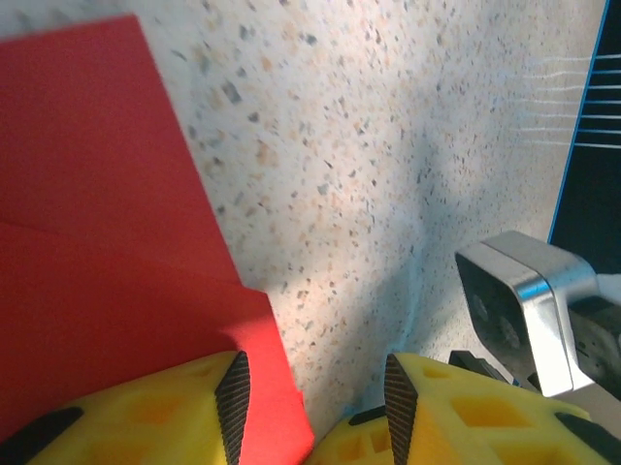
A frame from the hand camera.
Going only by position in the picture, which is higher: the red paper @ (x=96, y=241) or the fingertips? The red paper @ (x=96, y=241) is higher in the picture.
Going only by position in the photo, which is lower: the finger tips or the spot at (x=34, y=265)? In the photo, the finger tips appear lower than the spot at (x=34, y=265).
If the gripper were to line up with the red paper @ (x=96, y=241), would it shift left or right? To center on the red paper @ (x=96, y=241), the arm must translate left.
